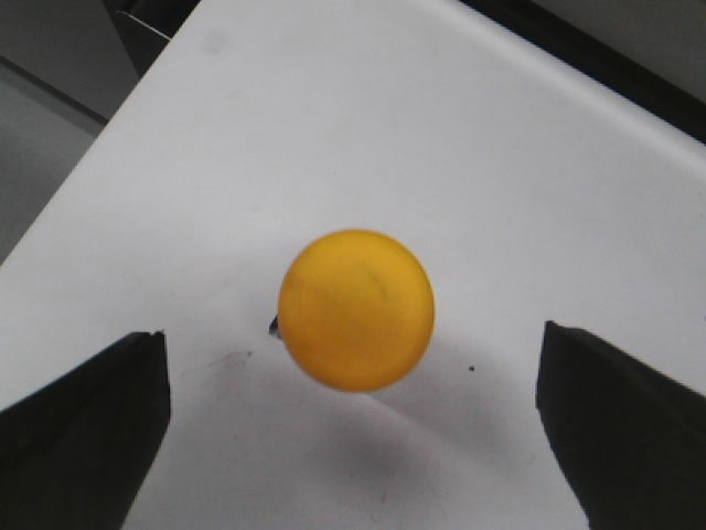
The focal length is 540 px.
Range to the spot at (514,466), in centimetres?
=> 20.0 centimeters or so.
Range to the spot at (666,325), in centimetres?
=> 22.0 centimeters or so.
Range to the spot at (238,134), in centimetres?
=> 21.6 centimeters or so.
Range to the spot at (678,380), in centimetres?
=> 21.6 centimeters or so.
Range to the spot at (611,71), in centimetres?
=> 24.2 centimeters or so.
